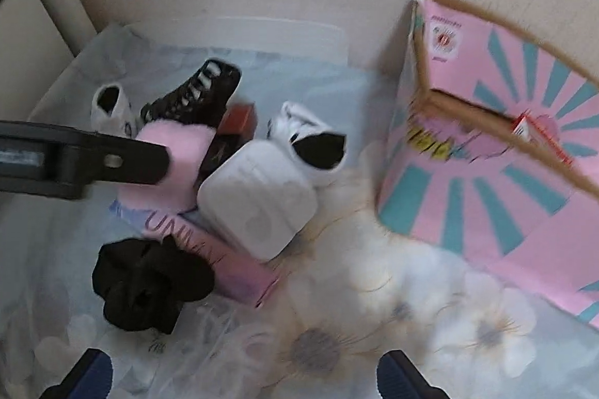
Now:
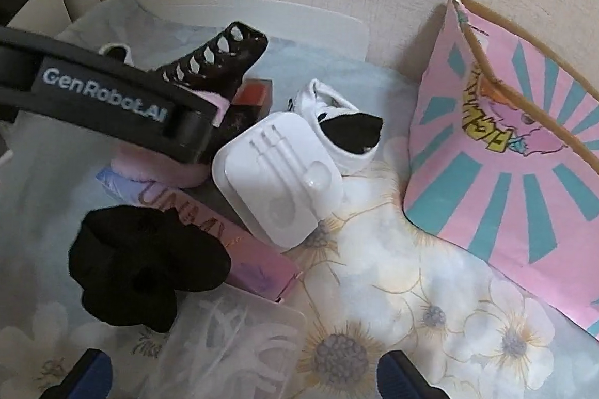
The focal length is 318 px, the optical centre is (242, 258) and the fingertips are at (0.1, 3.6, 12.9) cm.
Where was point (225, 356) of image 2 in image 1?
[215, 351]
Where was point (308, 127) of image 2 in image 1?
[279, 152]
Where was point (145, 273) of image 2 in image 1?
[143, 292]
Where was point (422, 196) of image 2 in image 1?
[388, 202]
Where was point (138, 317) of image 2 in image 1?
[147, 324]
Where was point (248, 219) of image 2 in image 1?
[231, 238]
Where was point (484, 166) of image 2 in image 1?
[433, 174]
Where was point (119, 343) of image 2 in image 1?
[138, 343]
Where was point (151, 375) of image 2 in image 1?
[160, 368]
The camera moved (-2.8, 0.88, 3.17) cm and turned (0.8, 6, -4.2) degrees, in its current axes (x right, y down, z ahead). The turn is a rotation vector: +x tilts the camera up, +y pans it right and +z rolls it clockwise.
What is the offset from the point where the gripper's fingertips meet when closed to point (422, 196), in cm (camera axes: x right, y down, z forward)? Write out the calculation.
In image 1: (388, 202)
Lens distortion: too large to triangulate
Depth: about 15.5 cm
Right of the camera: about 10.1 cm
Down from the camera: about -3.5 cm
From the fingertips = (right, down, depth) - fingertips = (10.1, -3.5, 15.5) - (0.1, 3.6, 12.9) = (10.0, -7.1, 2.6) cm
Between the fingers? no
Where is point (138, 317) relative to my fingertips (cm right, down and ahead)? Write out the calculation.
In image 1: (147, 324)
Lens distortion: small
Corrected for the turn = (147, 324) rotated by (-0.8, -6, 4.2) degrees = (104, 323)
Disparity in x = 104 - 138 = -34 px
Pixels from centre = 104 - 242 = -138 px
Depth = (focal length * move right - pixels from centre * move ahead) / disparity = (318 * (-2.8) - (-138) * 3.17) / (-34) = (-890.4 - (-437.46)) / (-34) = -452.94 / (-34) = 13.3 cm
Right of the camera: about -4.6 cm
Down from the camera: about 2.6 cm
From the fingertips = (right, down, depth) - fingertips = (-4.6, 2.6, 13.3) - (0.1, 3.6, 12.9) = (-4.7, -1.0, 0.4) cm
Between the fingers? maybe
